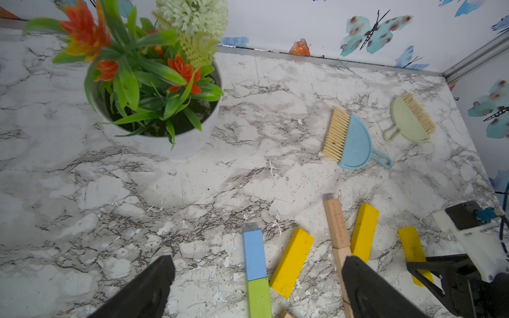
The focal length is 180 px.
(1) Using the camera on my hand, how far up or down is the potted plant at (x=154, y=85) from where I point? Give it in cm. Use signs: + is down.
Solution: -7.6
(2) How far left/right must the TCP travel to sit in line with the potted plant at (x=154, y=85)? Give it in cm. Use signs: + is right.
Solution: -7.6
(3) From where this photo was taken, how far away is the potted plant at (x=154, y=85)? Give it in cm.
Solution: 13.1
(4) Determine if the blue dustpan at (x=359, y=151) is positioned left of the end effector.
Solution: no
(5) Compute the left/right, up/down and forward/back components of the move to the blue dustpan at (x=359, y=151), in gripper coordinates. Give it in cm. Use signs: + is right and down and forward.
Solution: (21.4, 6.1, 27.8)
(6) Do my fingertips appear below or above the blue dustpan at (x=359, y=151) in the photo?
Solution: below
